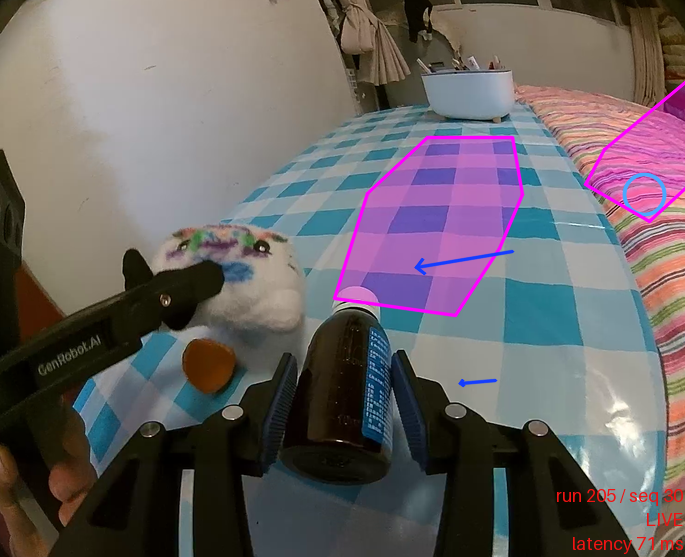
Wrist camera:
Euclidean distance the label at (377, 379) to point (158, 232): 0.626 m
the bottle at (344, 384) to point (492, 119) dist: 0.636 m
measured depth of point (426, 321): 0.185 m
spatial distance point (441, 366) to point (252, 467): 0.127 m
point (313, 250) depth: 0.296 m
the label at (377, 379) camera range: 0.105 m
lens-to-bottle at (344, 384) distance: 0.099 m
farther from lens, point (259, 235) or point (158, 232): point (158, 232)
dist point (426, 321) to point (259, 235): 0.121 m
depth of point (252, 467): 0.061 m
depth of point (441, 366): 0.157 m
